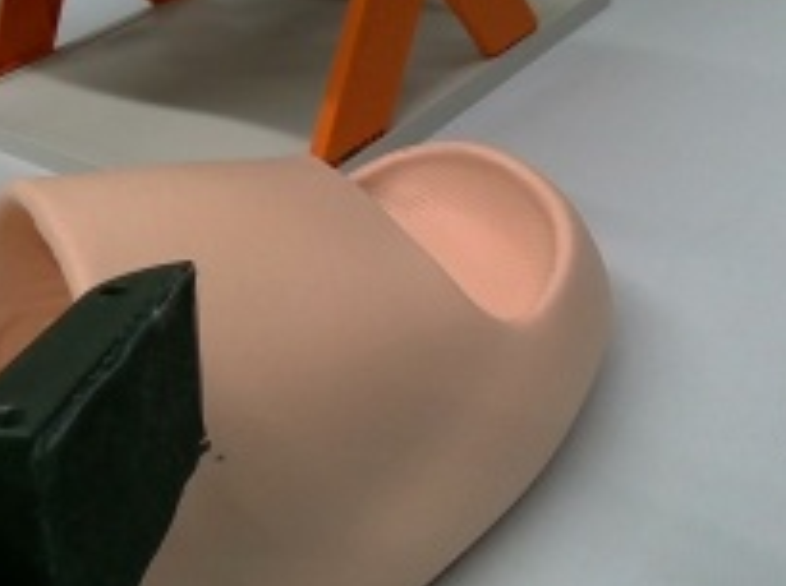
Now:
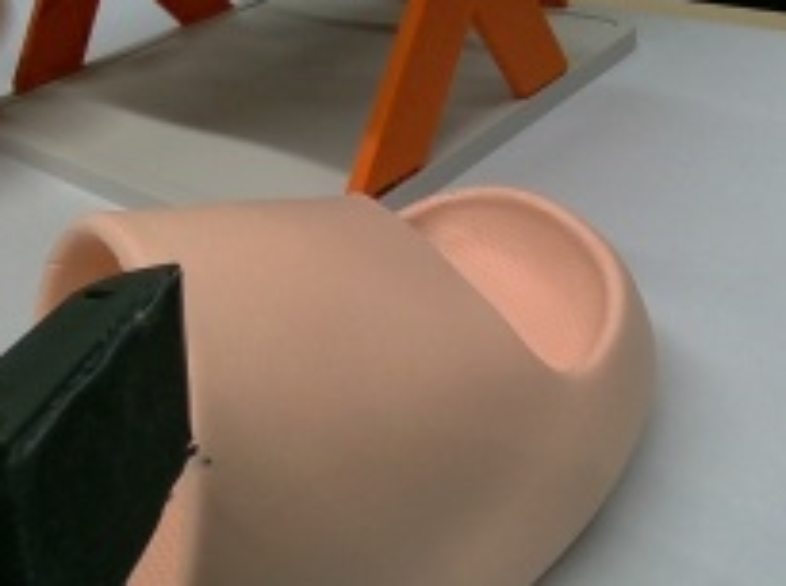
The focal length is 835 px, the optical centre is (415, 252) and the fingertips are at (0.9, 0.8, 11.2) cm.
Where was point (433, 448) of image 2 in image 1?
[368, 402]
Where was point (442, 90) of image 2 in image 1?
[402, 51]
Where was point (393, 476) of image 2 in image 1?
[326, 431]
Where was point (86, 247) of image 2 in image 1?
[11, 216]
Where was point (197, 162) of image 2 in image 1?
[164, 139]
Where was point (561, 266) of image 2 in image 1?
[515, 218]
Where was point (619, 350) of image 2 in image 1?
[567, 298]
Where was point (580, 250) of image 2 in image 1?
[532, 201]
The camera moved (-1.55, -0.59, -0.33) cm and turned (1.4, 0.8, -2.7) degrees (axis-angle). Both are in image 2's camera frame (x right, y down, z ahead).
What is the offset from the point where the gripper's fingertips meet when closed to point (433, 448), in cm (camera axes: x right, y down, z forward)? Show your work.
Same point in image 1: (368, 402)
Lens distortion: small
Corrected for the turn = (368, 402) rotated by (-1.4, -0.8, 2.7) degrees = (349, 421)
Shift in x = 349 − 433 = -84 px
Pixels from centre = 349 − 415 = -66 px
Depth = (focal length × move right − pixels from centre × move ahead) ÷ shift = (835 × (-1.55) − (-66) × (-0.33)) ÷ (-84) = (-1294.25 − 21.78) ÷ (-84) = -1316.03 ÷ (-84) = 15.7 cm
Right of the camera = (x − centre x) × depth ÷ focal length = (433 − 415) × 15.7 ÷ 835 = 0.3 cm
Down from the camera = (y − centre y) × depth ÷ focal length = (448 − 252) × 15.7 ÷ 835 = 3.7 cm
Offset = (right, down, depth) − fingertips = (0.3, 3.7, 15.7) − (0.9, 0.8, 11.2) = (-0.6, 2.9, 4.5) cm
Is that point where the fingertips would close? no
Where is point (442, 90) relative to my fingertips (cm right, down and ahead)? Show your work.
Same point in image 1: (402, 51)
Lens distortion: small
Corrected for the turn = (402, 51) rotated by (-1.4, -0.8, 2.7) degrees = (399, 72)
Shift in x = 399 − 442 = -43 px
Pixels from centre = 399 − 415 = -16 px
Depth = (focal length × move right − pixels from centre × move ahead) ÷ shift = (835 × (-1.55) − (-16) × (-0.33)) ÷ (-43) = (-1294.25 − 5.28) ÷ (-43) = -1299.53 ÷ (-43) = 30.2 cm
Right of the camera = (x − centre x) × depth ÷ focal length = (442 − 415) × 30.2 ÷ 835 = 1.0 cm
Down from the camera = (y − centre y) × depth ÷ focal length = (90 − 252) × 30.2 ÷ 835 = -5.9 cm
Offset = (right, down, depth) − fingertips = (1.0, -5.9, 30.2) − (0.9, 0.8, 11.2) = (0.1, -6.7, 19.0) cm
Is that point where the fingertips would close? no
